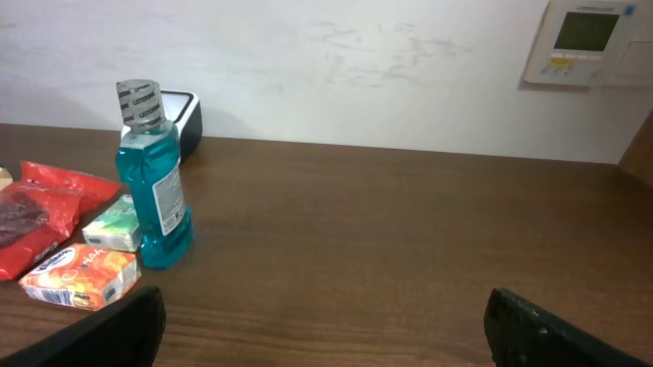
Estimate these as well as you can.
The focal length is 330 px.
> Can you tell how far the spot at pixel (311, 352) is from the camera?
0.262 m
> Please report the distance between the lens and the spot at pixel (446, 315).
0.301 m
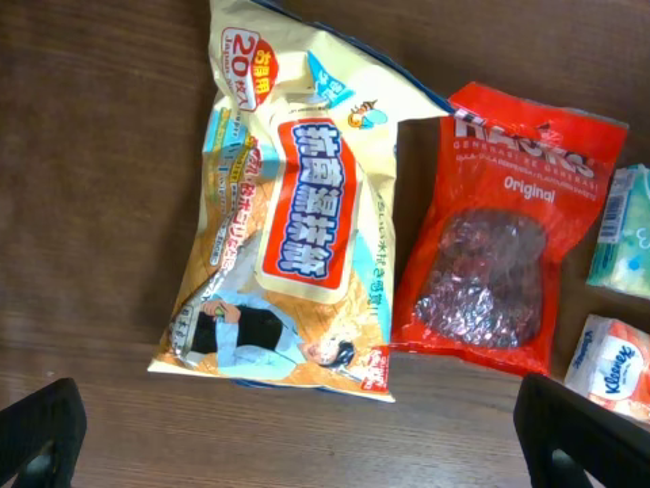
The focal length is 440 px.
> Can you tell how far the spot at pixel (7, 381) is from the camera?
0.245 m
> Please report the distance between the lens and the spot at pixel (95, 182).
0.246 m
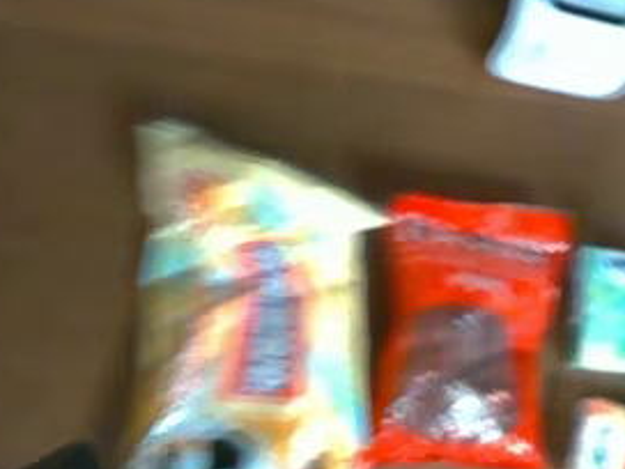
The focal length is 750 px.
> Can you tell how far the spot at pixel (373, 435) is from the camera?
0.408 m
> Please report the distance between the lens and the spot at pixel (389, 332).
0.444 m
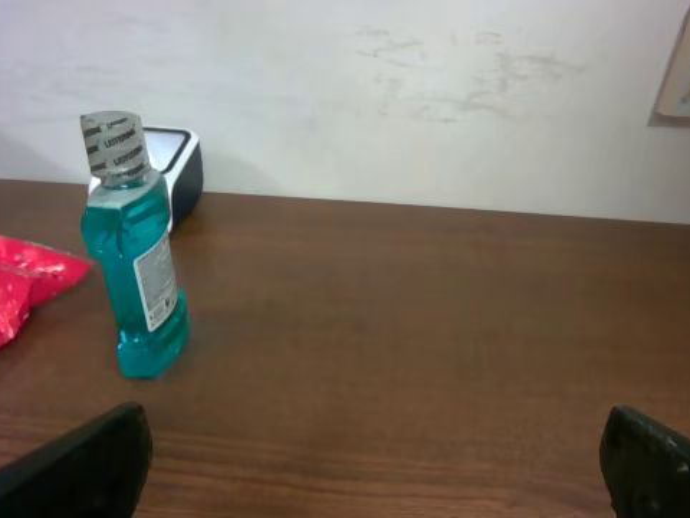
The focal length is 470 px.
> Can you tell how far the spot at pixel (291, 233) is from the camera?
0.544 m
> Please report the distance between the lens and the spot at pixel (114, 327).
0.389 m
